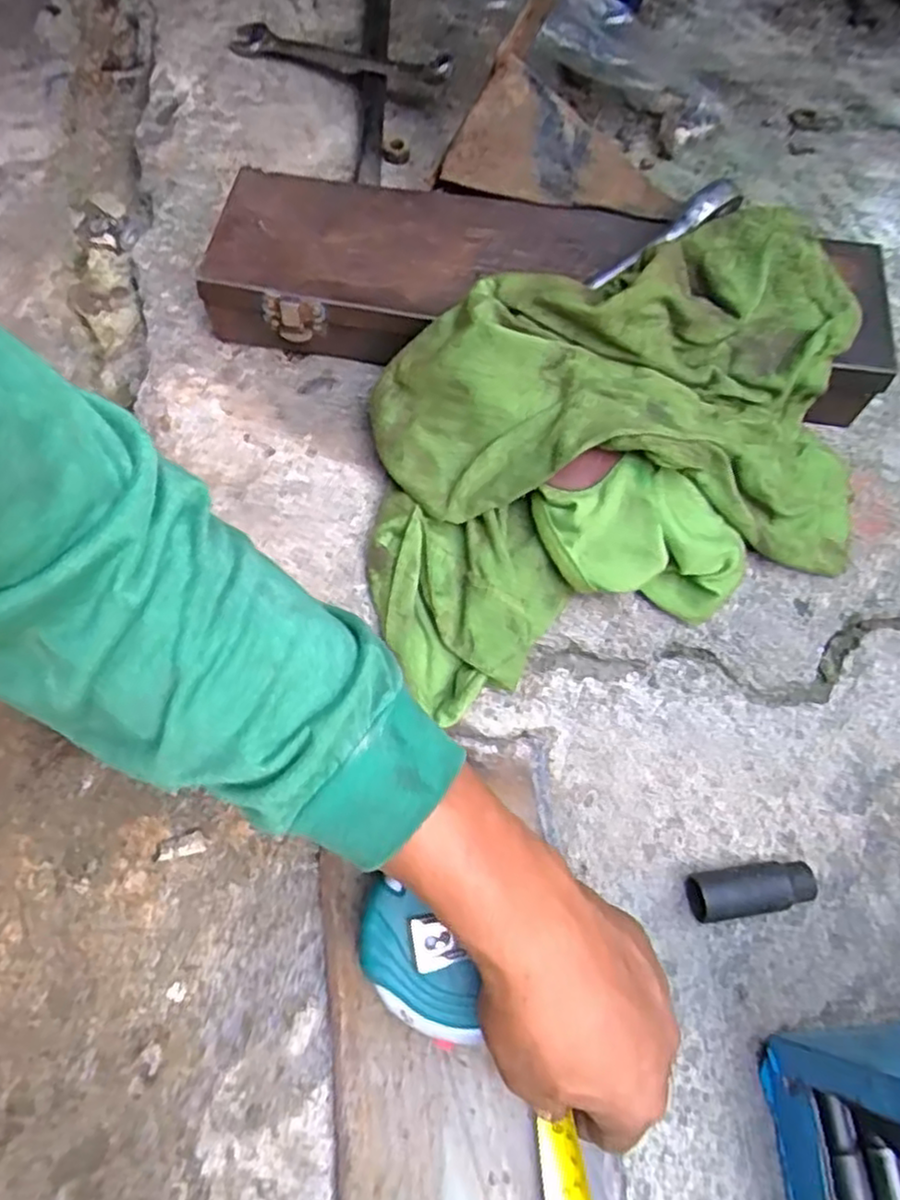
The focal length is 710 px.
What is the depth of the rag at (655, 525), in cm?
39.5
